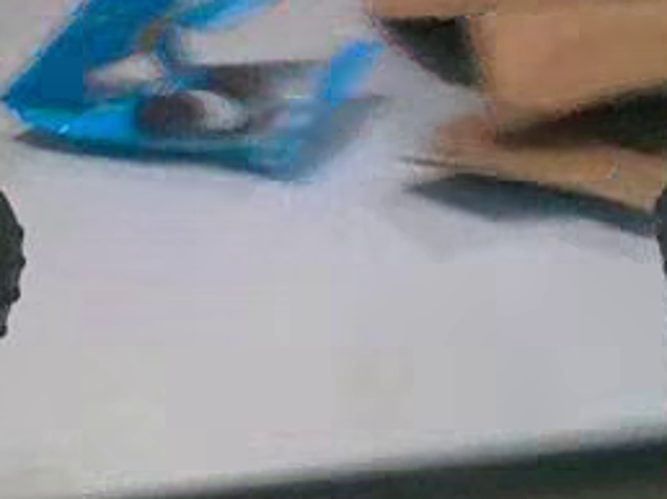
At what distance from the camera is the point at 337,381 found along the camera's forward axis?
0.836ft

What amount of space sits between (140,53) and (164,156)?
0.199 ft

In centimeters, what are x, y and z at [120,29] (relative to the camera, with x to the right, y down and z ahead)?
(-7.9, -8.1, 38.0)

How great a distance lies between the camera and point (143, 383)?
0.254 metres

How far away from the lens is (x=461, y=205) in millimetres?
329

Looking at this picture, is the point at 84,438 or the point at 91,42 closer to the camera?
the point at 84,438

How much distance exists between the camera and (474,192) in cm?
33.6

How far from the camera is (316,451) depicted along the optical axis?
235 millimetres

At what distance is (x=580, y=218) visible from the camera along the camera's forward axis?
31.8cm

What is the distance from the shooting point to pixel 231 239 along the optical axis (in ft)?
1.024

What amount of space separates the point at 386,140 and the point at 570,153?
0.222ft

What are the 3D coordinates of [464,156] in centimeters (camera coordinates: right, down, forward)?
(4.2, -3.1, 34.4)

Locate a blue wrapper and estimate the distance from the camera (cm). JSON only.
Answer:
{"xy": [187, 73], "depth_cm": 39.1}

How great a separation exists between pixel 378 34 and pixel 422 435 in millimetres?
273

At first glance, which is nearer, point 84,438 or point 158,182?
point 84,438

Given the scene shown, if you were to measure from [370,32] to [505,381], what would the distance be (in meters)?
0.262

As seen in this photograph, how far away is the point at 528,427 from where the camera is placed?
0.239m
